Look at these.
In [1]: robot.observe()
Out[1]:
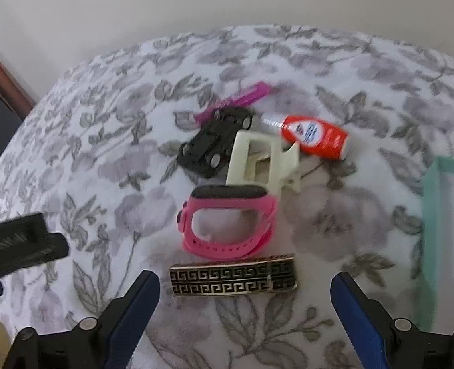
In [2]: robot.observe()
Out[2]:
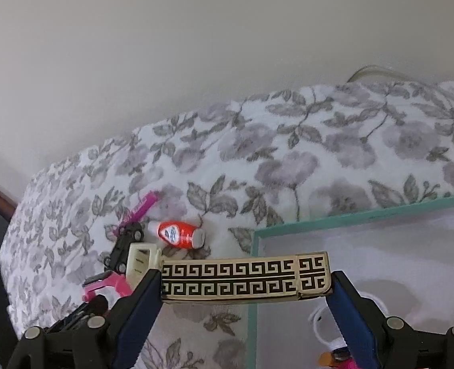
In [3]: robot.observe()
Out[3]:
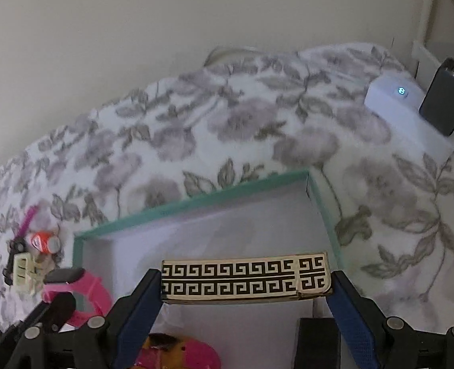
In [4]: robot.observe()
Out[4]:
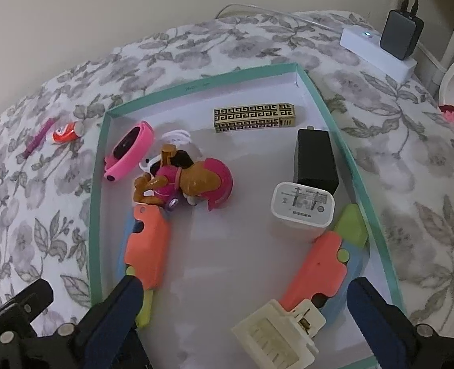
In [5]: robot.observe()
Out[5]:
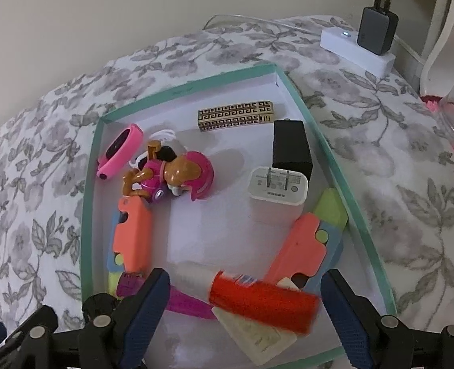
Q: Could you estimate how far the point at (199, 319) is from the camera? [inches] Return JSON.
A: {"value_in": 6.6}
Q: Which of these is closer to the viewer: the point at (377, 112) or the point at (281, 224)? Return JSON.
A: {"value": "point at (281, 224)"}
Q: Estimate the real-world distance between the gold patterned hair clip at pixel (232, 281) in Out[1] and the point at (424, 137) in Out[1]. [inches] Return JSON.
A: {"value_in": 7.7}
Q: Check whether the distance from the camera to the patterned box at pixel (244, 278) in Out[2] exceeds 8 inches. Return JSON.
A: {"value": false}
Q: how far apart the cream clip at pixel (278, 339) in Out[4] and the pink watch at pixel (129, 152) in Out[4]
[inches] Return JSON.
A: {"value_in": 7.8}
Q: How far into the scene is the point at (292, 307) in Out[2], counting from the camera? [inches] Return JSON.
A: {"value_in": 7.1}
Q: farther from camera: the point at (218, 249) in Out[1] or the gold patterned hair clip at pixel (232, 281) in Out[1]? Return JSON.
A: {"value": "point at (218, 249) in Out[1]"}
